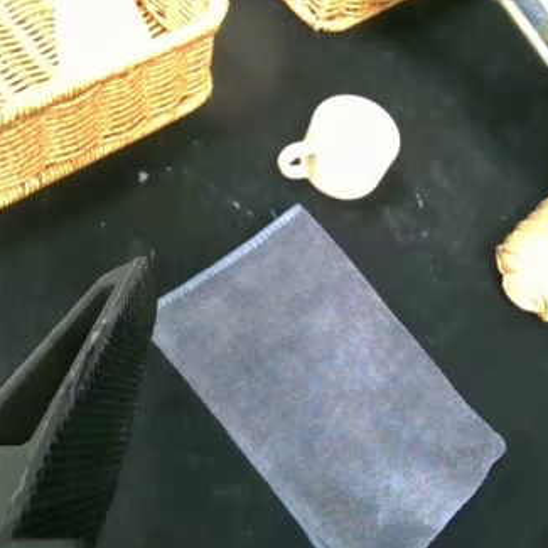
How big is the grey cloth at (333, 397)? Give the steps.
Actual span ~ 17.8 cm
Edge pixels: (226, 257), (437, 533)
Apparent span = sqrt((437 - 226)**2 + (533 - 257)**2) = 347 px
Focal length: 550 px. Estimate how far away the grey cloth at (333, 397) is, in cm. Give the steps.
Depth = focal length * actual span / apparent span = 550 * 17.8 / 347 = 28.2 cm
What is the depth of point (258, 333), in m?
0.288
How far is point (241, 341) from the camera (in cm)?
28.4
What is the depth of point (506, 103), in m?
0.421
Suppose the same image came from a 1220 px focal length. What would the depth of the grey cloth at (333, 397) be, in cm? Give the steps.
Depth = focal length * actual span / apparent span = 1220 * 17.8 / 347 = 62.6 cm
